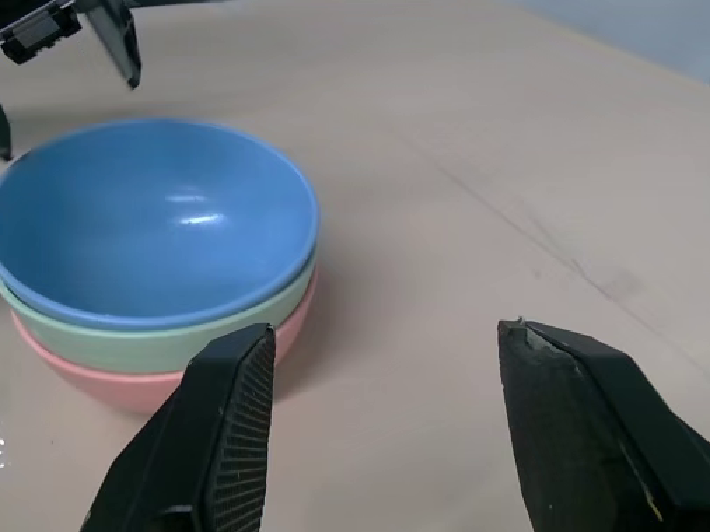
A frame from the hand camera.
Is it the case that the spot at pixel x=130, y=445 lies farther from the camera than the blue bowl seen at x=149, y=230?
No
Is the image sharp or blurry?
Slightly soft, but mostly clear
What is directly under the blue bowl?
A pale green bowl is directly under the blue bowl.
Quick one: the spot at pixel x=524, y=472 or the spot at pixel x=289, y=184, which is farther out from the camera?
spot at pixel x=289, y=184
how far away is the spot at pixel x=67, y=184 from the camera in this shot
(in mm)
261
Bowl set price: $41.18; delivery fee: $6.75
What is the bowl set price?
The bowl set price is $41.18.
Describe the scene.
Three nested bowls, blue on top, then pale green, then pink, sit on a light-coloured surface at the left. Two black gripper fingers reach in from the bottom of the view, open and apart. Part of another dark mechanical device is visible at the top left.
